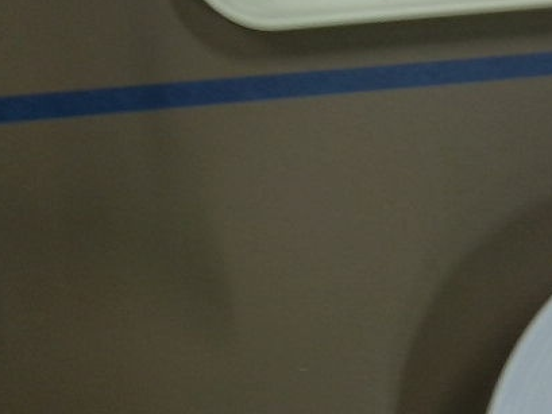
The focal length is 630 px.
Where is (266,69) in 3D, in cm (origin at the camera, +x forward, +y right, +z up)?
(27.3, -0.4, 5.9)

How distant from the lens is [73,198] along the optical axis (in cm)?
26.3

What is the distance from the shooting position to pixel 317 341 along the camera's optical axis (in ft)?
0.889

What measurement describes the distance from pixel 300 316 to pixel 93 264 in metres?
0.090

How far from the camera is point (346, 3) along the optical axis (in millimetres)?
274

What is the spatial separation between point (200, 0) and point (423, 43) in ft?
0.325

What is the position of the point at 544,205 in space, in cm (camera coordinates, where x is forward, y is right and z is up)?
(28.3, 12.2, 0.1)

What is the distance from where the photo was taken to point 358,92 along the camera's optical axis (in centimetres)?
27.6

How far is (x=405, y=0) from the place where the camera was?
277 mm

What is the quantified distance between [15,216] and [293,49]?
13.6 cm

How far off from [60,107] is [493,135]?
0.188 metres

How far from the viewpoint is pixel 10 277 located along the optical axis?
0.260m

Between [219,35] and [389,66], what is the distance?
7.5 centimetres

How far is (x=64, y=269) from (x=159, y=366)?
57 mm

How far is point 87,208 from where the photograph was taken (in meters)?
0.264

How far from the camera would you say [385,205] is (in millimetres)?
276

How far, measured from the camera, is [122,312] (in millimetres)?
264

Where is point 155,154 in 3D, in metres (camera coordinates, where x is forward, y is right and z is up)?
(0.267, -0.051, 0.022)
